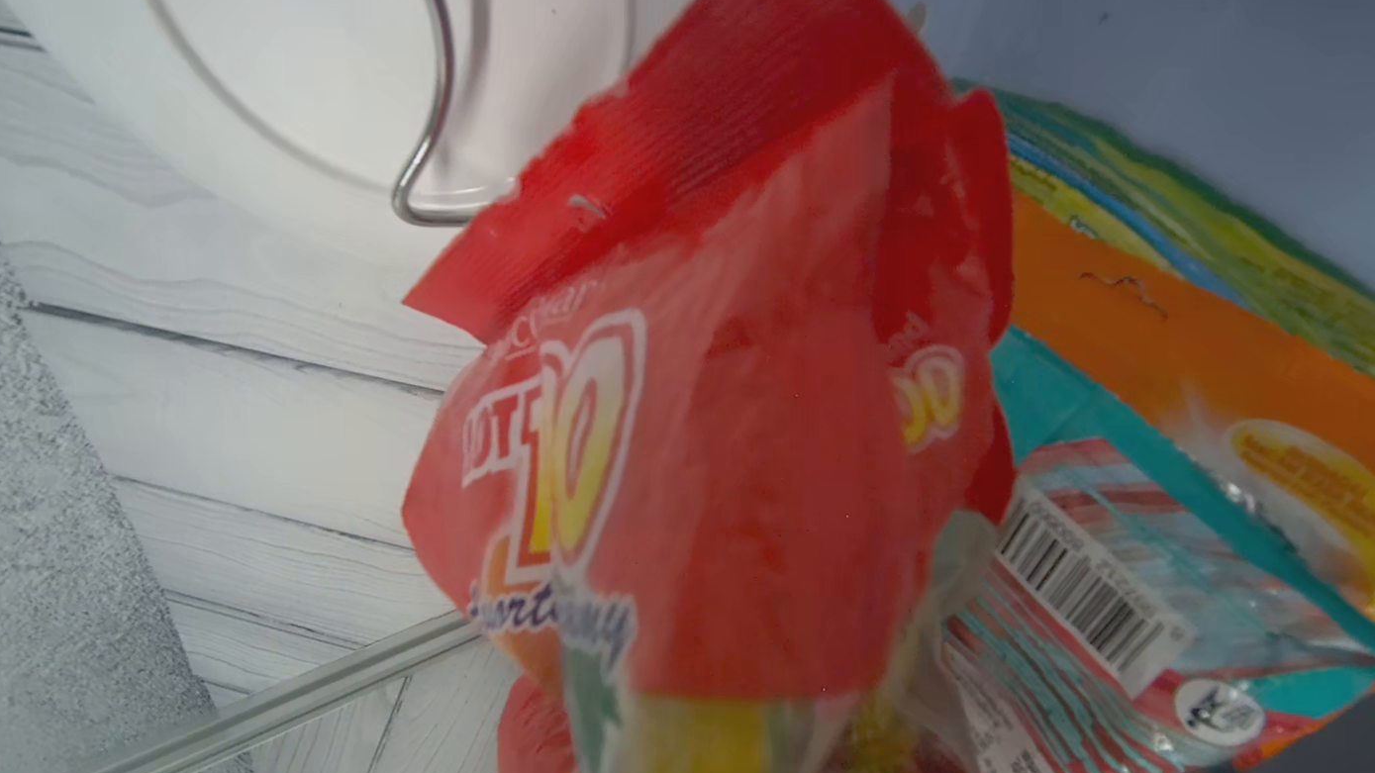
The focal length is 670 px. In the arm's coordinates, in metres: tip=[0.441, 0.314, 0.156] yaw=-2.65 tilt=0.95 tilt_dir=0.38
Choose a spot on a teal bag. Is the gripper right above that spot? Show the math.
Teal bag: pixel (1112, 594)
Where the gripper would land: (1019, 558)
Offset right in the picture ≈ 0.016 m
Offset up in the picture ≈ 0.000 m
Picture right, in the arm's axes = (cos(yaw), sin(yaw)) = (cos(-2.65), sin(-2.65)) = (-0.882, -0.472)
Picture up, in the arm's axes = (-sin(yaw), cos(yaw)) = (0.472, -0.882)
Move = offset right × picture right + offset up × picture up = 0.016 × (-0.882, -0.472) + 0.000 × (0.472, -0.882) = (-0.014, -0.008) m
New position = tip + move = (0.441, 0.314) + (-0.014, -0.008) = (0.427, 0.306) m
Distance to move = √((-0.014)² + (-0.008)²) = 0.016 m
Lined up (within 0.02 m)? 0.016 < 0.02, so yes
